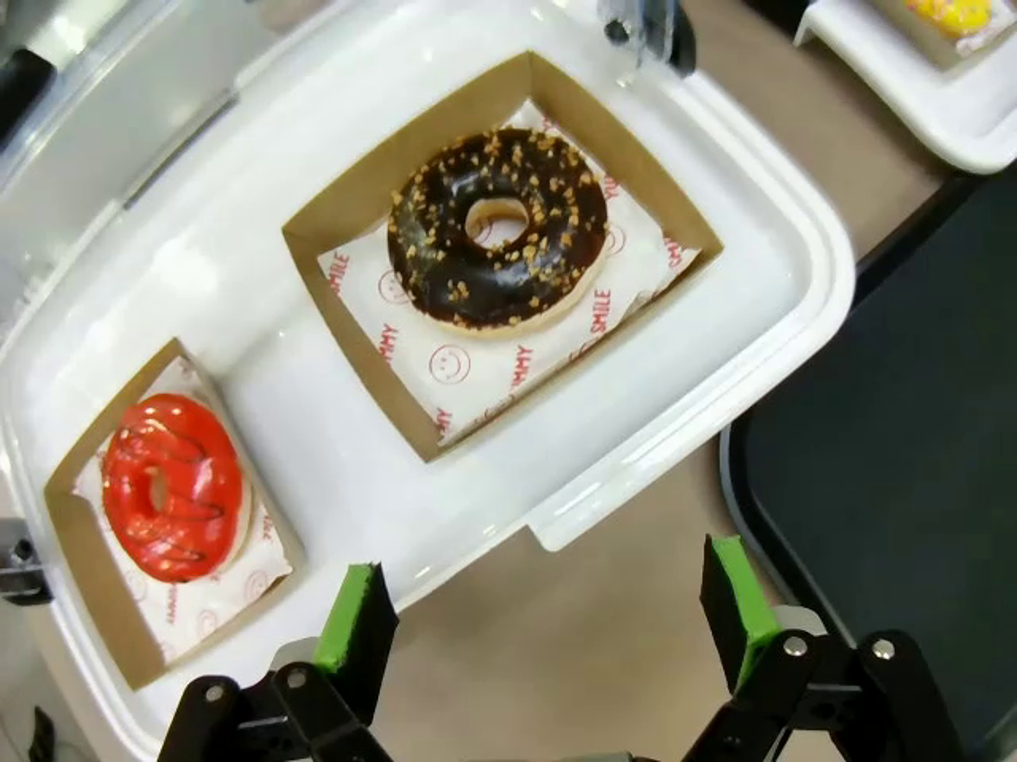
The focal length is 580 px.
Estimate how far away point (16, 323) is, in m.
0.309
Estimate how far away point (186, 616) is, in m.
0.262
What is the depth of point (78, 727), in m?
0.280
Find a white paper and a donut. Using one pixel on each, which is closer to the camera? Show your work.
White paper: at (461, 377), depth ≈ 24.7 cm
Donut: at (510, 286), depth ≈ 22.0 cm
Comparison: 22.0 < 24.7
Answer: donut
